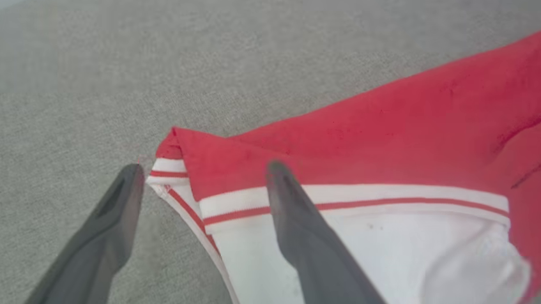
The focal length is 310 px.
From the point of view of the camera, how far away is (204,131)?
0.216m

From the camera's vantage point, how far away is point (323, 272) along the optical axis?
71 mm

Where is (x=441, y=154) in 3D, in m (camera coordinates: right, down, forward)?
(0.113, 0.002, 0.226)

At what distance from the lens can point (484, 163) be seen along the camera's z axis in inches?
8.96

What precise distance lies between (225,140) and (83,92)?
0.122m

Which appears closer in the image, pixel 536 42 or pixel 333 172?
pixel 333 172

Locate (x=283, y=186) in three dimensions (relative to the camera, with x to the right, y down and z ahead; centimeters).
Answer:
(0.4, 1.0, 9.3)

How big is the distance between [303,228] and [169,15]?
0.868 ft

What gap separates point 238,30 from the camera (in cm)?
26.9

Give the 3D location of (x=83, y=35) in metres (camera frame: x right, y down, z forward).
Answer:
(-0.168, -0.106, 0.258)

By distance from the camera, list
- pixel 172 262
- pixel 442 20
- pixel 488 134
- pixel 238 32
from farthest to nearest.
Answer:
pixel 442 20, pixel 238 32, pixel 488 134, pixel 172 262

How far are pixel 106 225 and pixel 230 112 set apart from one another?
0.526ft

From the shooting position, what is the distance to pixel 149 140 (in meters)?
0.209

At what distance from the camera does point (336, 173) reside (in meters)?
0.207

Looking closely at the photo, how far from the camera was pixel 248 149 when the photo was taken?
205 mm

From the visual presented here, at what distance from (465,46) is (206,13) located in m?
0.224

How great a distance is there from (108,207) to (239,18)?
23.8 centimetres

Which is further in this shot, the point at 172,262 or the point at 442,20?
the point at 442,20

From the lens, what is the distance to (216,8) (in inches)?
11.11

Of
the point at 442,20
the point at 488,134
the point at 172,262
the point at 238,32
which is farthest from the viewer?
the point at 442,20

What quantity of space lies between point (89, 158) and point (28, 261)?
0.073m

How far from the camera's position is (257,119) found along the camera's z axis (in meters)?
0.226

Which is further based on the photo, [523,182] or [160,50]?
[160,50]
